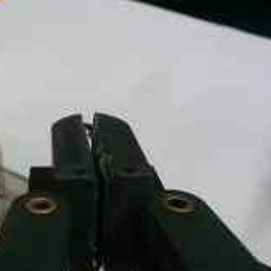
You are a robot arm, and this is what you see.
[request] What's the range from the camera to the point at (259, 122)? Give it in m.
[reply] 0.359 metres
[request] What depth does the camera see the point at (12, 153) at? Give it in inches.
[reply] 11.3 inches
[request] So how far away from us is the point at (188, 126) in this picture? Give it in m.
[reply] 0.343 metres
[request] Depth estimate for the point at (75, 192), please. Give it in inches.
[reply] 3.1 inches
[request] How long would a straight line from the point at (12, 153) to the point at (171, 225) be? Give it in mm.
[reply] 242 millimetres
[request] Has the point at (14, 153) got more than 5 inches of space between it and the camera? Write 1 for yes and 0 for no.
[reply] 1
